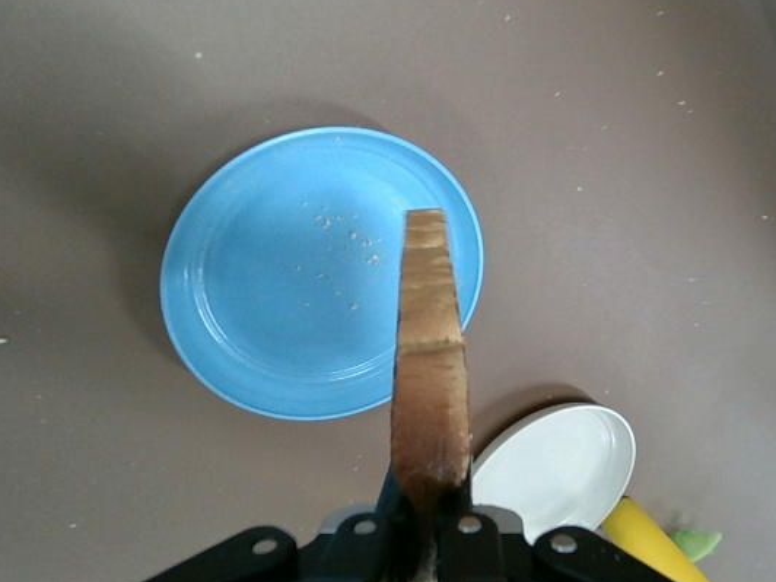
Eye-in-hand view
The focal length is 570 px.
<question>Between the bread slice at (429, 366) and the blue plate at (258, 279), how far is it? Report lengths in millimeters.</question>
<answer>Around 241 mm</answer>
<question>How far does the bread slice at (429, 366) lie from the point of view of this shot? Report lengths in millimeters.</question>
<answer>Around 137 mm</answer>
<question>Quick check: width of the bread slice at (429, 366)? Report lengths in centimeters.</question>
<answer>Around 1.7 cm</answer>
